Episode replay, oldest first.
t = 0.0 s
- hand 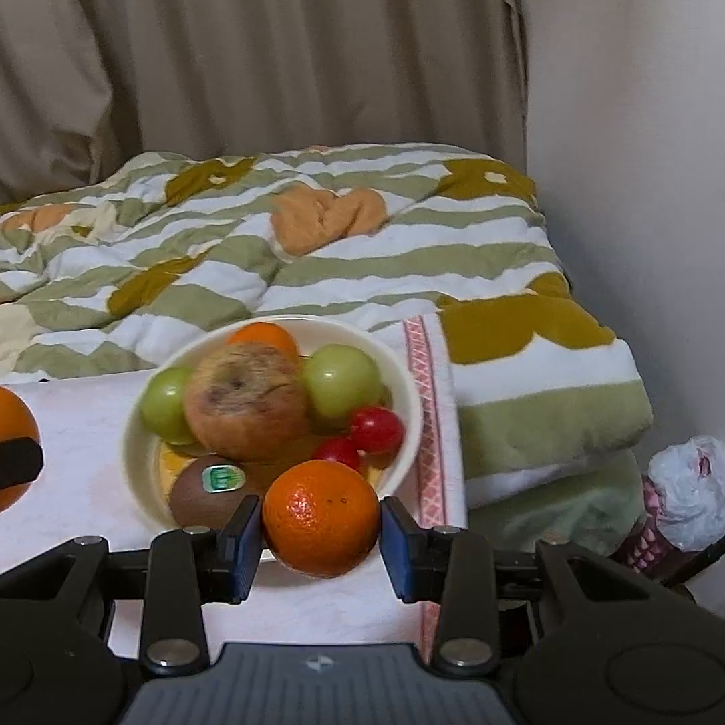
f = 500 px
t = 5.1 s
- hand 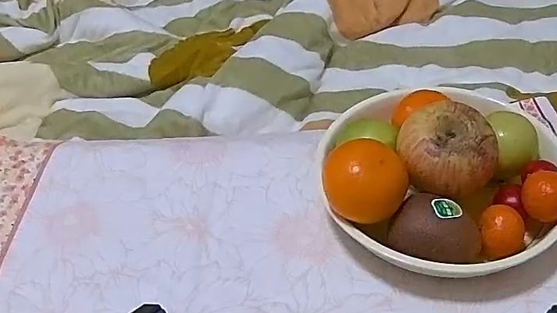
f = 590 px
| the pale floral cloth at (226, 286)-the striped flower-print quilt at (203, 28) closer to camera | the pale floral cloth |
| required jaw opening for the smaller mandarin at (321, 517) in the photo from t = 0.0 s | 1.2 inches |
